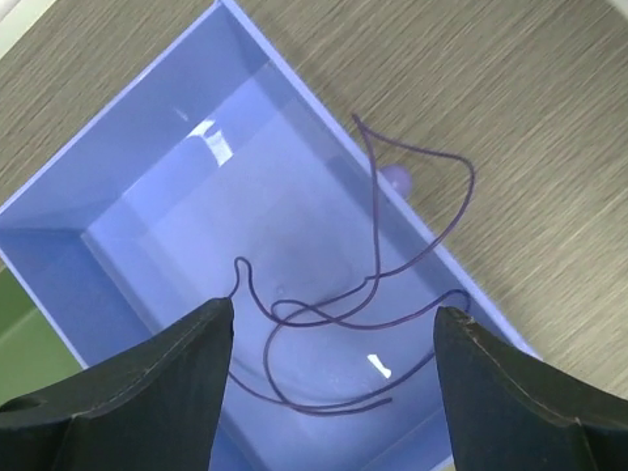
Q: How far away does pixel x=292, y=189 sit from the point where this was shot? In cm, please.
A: Looks like 29.8 centimeters.
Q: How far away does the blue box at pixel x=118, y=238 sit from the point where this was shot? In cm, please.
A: Looks like 31.9 centimeters.
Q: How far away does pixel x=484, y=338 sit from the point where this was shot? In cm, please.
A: Looks like 11.0 centimeters.
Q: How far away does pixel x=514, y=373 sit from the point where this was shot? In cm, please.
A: Looks like 8.9 centimeters.
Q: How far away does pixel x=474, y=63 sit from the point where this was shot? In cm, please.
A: Looks like 28.3 centimeters.
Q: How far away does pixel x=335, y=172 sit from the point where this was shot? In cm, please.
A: Looks like 29.3 centimeters.
